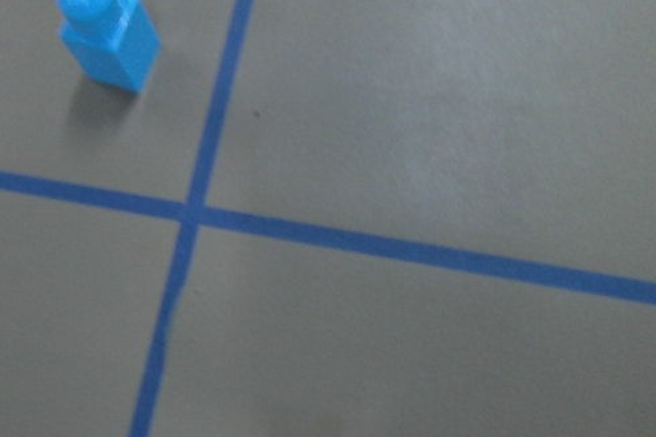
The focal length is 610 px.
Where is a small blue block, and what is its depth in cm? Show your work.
Location: (108, 32)
Endpoints: (72, 53), (142, 3)
Apparent span = √((142 − 72)² + (53 − 3)²) = 86 px
Actual span ≈ 4.3 cm
Depth = focal length × actual span / apparent span = 610 × 4.3 / 86 = 30.5 cm
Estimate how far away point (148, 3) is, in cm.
33.4
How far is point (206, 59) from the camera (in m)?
0.322
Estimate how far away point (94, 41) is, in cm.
29.1
